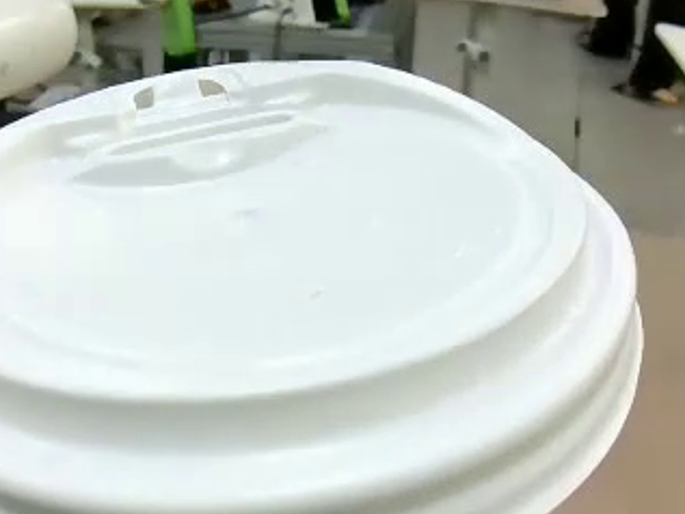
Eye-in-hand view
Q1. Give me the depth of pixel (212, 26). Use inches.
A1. 81.8 inches

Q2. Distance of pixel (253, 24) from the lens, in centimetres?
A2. 204.3 centimetres

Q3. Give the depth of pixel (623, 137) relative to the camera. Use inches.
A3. 134.7 inches

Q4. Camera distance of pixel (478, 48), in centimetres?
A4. 193.6 centimetres

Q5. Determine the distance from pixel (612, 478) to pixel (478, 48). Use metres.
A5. 1.577 metres

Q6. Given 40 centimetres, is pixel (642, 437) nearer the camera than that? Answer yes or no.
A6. no

